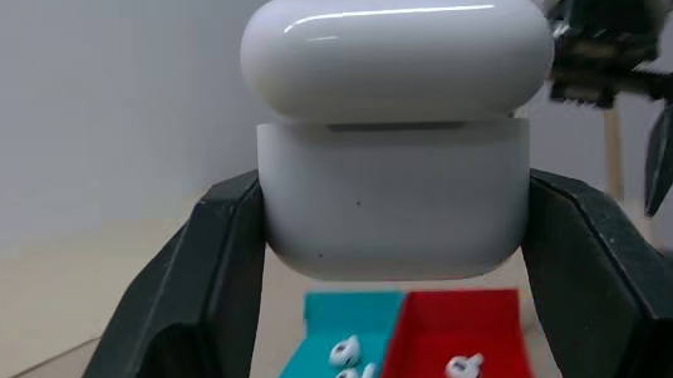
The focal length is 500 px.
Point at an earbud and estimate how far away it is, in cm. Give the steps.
Location: (463, 372)
Edge pixels: (445, 371), (480, 371)
Size in pixels = 480 - 445 = 35 px
Real size ≈ 1.8 cm
Depth = focal length * real size / size in pixels = 500 * 1.8 / 35 = 25.7 cm
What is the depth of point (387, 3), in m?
0.076
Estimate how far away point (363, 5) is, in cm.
7.6
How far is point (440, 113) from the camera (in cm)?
8.0
